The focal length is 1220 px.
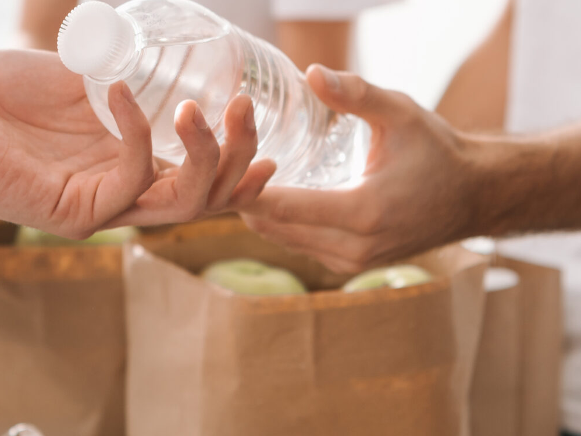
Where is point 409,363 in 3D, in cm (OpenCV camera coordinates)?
(9, 10, 91)

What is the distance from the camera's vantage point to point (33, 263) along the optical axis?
42.0 inches

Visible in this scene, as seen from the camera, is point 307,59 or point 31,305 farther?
point 307,59

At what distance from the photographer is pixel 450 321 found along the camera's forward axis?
0.92 m

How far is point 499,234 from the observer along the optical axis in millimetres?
1051

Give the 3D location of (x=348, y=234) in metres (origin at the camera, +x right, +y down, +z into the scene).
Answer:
(0.04, 0.01, 0.92)

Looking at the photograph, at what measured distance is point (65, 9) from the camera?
180 cm

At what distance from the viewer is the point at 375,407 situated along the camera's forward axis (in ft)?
2.98

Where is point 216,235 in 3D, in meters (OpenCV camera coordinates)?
(-0.07, 0.02, 1.09)

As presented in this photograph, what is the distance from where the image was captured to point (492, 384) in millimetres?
1074

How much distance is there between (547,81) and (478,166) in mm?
512

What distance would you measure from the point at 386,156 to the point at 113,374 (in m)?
0.34

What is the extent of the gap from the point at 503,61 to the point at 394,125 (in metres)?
0.71

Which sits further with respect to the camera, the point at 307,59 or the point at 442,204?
the point at 307,59

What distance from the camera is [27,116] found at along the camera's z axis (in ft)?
2.75

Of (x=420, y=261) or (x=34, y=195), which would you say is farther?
(x=420, y=261)

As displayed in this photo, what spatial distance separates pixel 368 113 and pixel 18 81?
10.0 inches

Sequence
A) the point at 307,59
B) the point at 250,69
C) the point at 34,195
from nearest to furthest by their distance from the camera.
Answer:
the point at 34,195 < the point at 250,69 < the point at 307,59

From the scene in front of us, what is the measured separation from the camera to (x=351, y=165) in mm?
1076

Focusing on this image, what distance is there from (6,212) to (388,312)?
11.0 inches

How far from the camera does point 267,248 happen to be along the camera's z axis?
111 cm

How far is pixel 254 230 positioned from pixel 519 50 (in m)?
0.67

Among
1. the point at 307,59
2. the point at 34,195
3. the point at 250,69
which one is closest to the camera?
the point at 34,195
